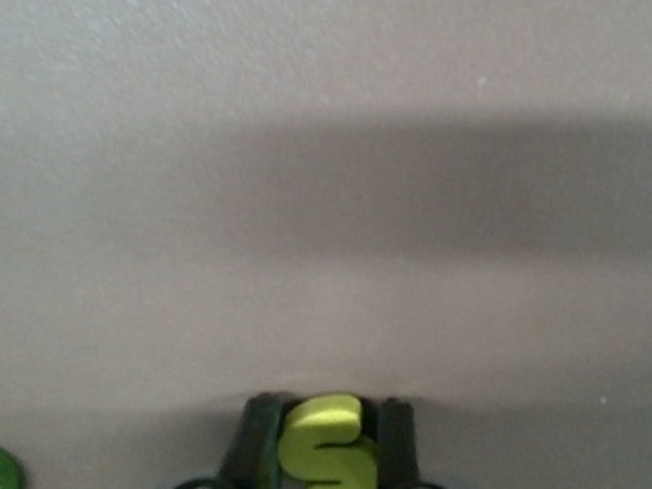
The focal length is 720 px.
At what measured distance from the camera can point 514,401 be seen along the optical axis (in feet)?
0.527

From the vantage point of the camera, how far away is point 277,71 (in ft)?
0.484

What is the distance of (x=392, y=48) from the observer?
0.145m

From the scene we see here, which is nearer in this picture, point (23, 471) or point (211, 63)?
point (211, 63)

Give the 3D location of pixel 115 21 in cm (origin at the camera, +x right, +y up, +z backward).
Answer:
(-4.3, 4.6, -14.8)

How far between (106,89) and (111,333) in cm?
5.3

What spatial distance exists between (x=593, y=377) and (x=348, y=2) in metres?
0.098

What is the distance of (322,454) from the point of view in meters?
0.156

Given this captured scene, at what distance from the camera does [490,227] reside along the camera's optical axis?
15.2cm

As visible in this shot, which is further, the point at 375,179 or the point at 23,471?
the point at 23,471

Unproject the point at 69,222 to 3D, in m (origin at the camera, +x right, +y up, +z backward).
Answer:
(-0.055, 0.005, -0.158)

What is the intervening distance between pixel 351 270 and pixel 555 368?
5.0cm

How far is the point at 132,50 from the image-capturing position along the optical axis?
149mm

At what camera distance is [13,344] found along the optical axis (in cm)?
16.5

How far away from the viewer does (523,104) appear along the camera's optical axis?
14.6cm

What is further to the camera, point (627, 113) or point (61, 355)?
point (61, 355)

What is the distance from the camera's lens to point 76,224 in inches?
6.22

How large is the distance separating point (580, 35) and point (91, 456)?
5.61 inches

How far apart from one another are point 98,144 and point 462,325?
87 mm

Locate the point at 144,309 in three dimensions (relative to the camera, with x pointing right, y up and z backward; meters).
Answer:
(-0.039, -0.014, -0.161)

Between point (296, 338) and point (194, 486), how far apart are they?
43 mm
